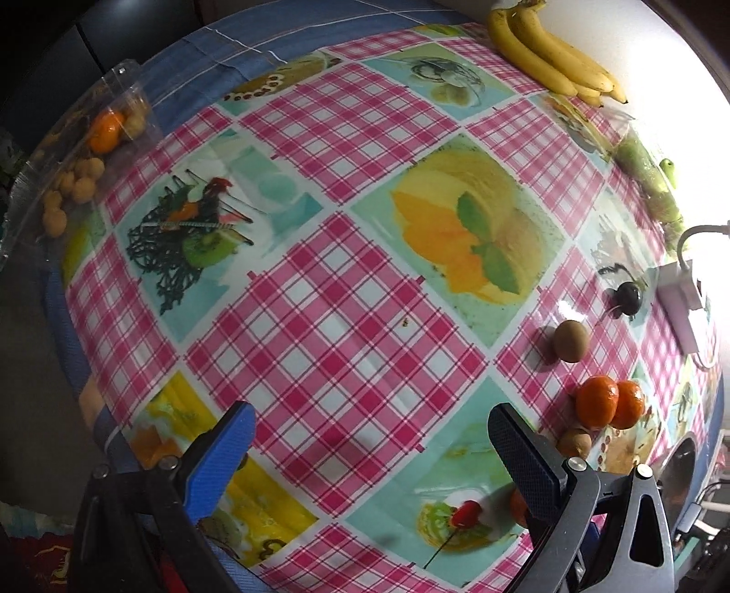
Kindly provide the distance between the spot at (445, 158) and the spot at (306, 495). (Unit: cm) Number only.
22.1
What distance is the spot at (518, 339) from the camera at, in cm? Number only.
14.8
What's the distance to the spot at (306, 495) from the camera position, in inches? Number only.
4.8
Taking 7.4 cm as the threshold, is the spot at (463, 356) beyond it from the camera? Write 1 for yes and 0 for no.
1
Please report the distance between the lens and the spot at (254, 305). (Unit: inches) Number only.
5.3
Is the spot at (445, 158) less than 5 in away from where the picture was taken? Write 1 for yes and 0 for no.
0
